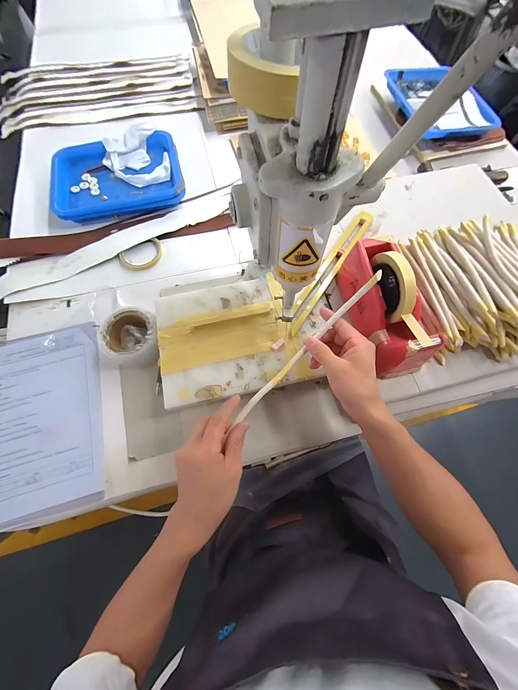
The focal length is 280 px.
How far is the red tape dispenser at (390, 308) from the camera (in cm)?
42.5
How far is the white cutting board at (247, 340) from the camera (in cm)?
46.7
